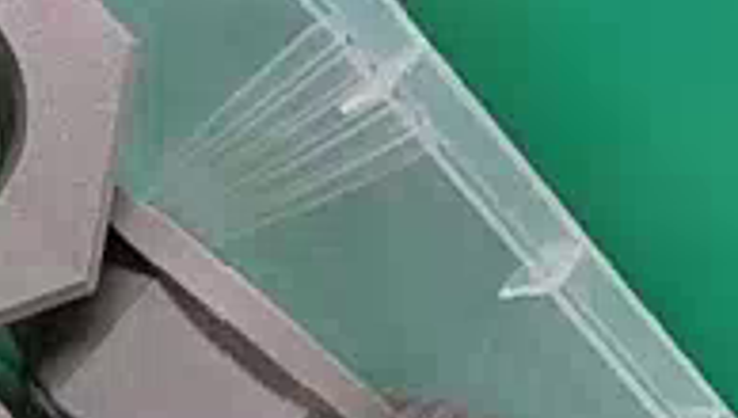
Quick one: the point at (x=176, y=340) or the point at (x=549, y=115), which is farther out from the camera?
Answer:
the point at (x=549, y=115)
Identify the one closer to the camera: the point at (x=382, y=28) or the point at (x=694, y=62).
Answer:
the point at (x=382, y=28)
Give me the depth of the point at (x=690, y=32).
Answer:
approximately 40.2 centimeters
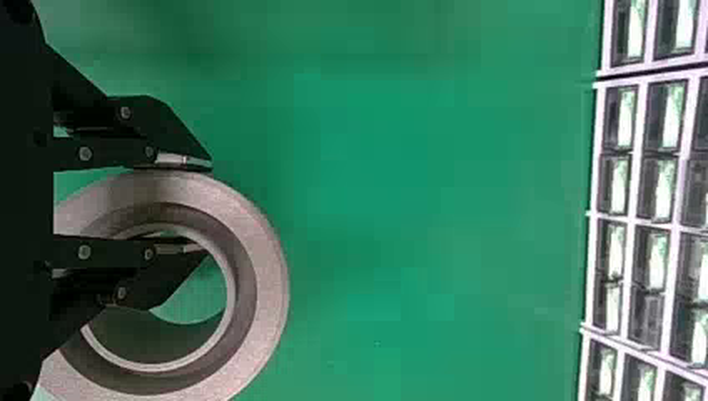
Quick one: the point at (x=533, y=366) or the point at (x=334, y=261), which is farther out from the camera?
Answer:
the point at (x=533, y=366)
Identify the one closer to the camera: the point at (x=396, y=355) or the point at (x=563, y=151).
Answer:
the point at (x=396, y=355)
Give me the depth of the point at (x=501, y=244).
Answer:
approximately 38.4 centimeters
